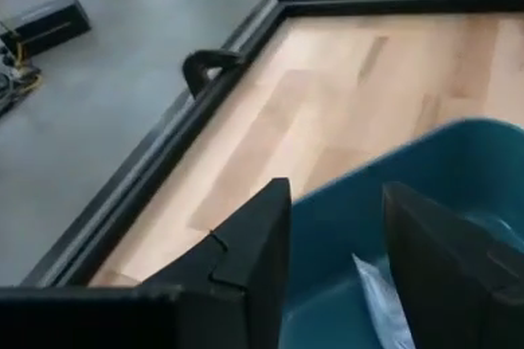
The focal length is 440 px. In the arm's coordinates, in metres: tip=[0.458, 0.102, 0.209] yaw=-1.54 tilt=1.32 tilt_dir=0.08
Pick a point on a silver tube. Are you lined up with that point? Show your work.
Silver tube: pixel (386, 305)
Where the gripper would land if lowered straight down: below the picture
Gap right in the picture ≈ 0.007 m
Gap up in the picture ≈ 0.073 m
Picture right, in the arm's axes = (cos(yaw), sin(yaw)) = (cos(-1.54), sin(-1.54)) = (0.031, -1.000)
Picture up, in the arm's axes = (-sin(yaw), cos(yaw)) = (1.000, 0.031)
Move = gap right × picture right + gap up × picture up = 0.007 × (0.031, -1.000) + 0.073 × (1.000, 0.031) = (0.073, -0.005) m
Target = tip + move = (0.458, 0.102) + (0.073, -0.005) = (0.531, 0.097) m
Length of the move = √(0.073² + (-0.005)²) = 0.073 m
Lined up (within 0.02 m)? 0.073 ≥ 0.02, so no
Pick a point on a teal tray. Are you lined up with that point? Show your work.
Teal tray: pixel (495, 164)
Where the gripper would land if lowered straight down: below the picture
Gap right in the picture ≈ 0.090 m
Gap up in the picture ≈ 0.129 m
Picture right, in the arm's axes = (cos(yaw), sin(yaw)) = (cos(-1.54), sin(-1.54)) = (0.031, -1.000)
Picture up, in the arm's axes = (-sin(yaw), cos(yaw)) = (1.000, 0.031)
Move = gap right × picture right + gap up × picture up = 0.090 × (0.031, -1.000) + 0.129 × (1.000, 0.031) = (0.132, -0.086) m
Target = tip + move = (0.458, 0.102) + (0.132, -0.086) = (0.590, 0.016) m
Length of the move = √(0.132² + (-0.086)²) = 0.158 m
Lined up (within 0.02 m)? 0.158 ≥ 0.02, so no
